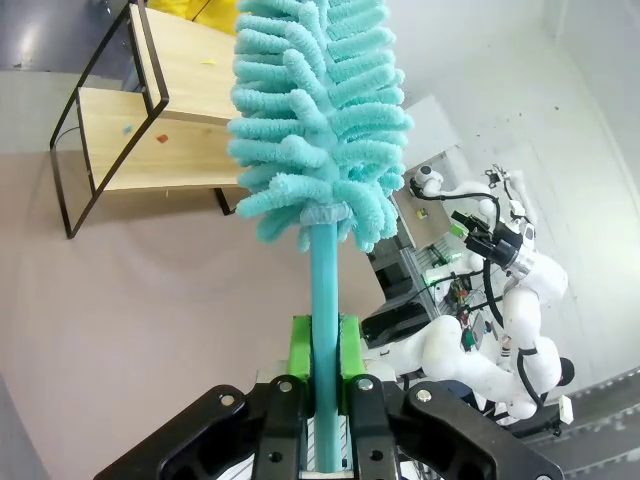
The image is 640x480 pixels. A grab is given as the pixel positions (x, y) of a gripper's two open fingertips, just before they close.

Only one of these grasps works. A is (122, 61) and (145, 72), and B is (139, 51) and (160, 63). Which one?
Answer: B

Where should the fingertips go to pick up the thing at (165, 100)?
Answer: [[133, 70], [165, 63]]

